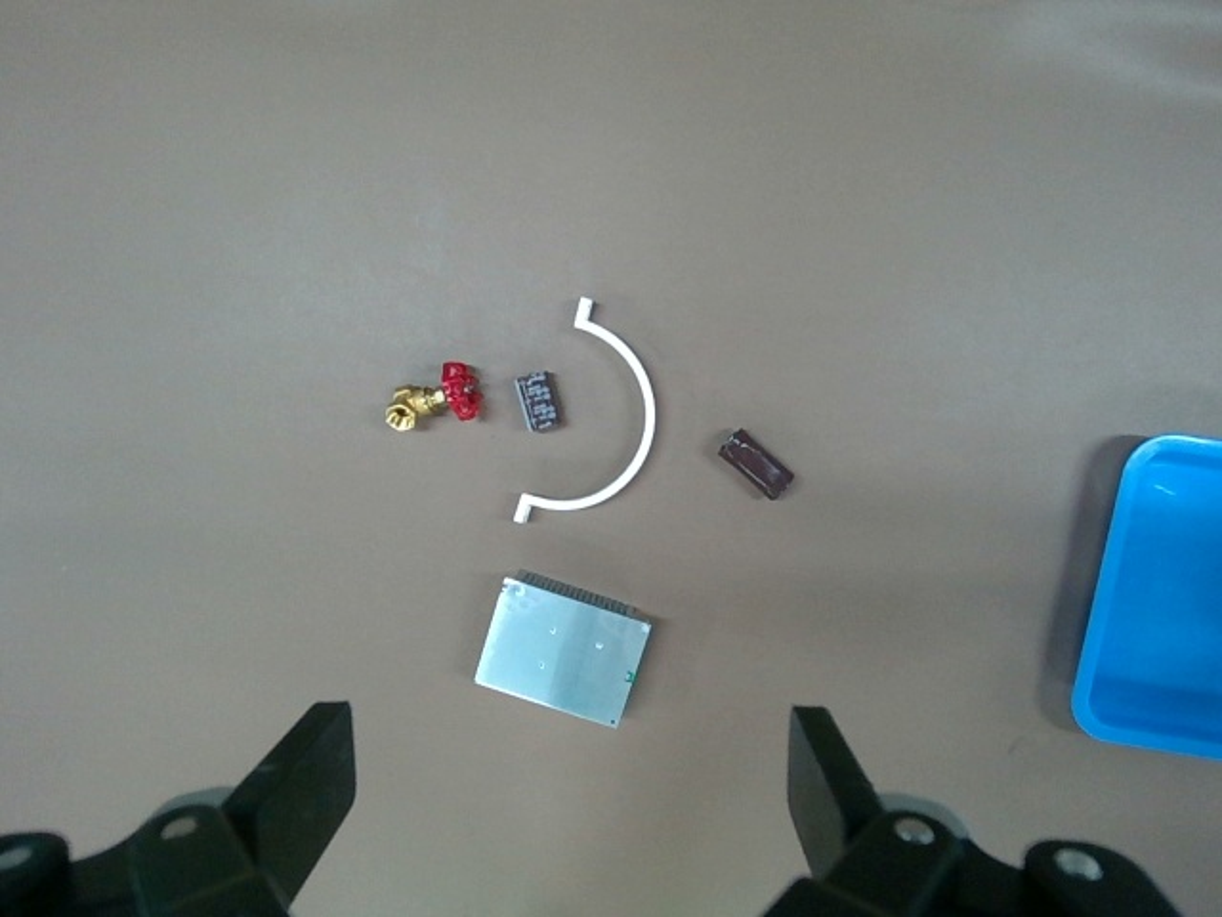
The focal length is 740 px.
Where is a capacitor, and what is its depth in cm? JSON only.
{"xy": [757, 467], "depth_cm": 62.0}
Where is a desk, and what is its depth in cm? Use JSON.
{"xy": [231, 193], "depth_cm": 63.8}
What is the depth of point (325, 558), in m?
0.668
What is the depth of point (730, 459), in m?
0.623
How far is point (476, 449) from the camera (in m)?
0.651
